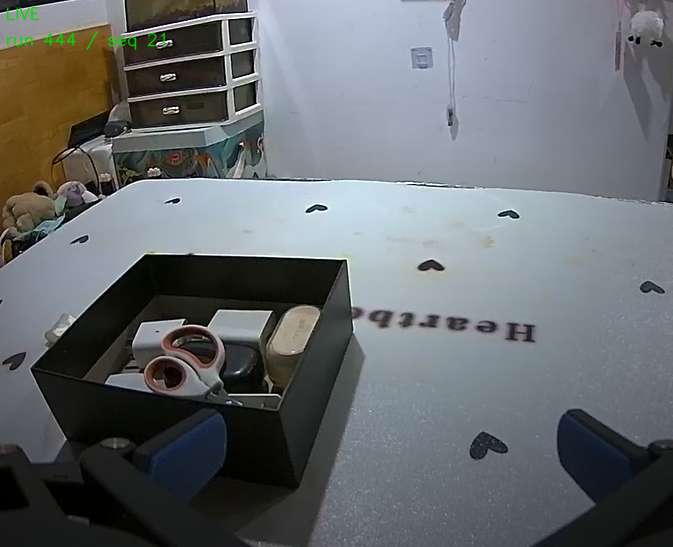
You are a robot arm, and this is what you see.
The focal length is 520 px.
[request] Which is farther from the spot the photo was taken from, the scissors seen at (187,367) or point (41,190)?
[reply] point (41,190)
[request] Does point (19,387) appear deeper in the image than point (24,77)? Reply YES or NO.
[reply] NO
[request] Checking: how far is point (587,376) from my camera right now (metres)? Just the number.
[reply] 0.360
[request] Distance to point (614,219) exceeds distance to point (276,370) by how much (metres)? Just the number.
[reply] 0.238
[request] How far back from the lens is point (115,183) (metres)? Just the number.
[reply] 1.362
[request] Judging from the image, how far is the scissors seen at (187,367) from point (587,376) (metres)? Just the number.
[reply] 0.300
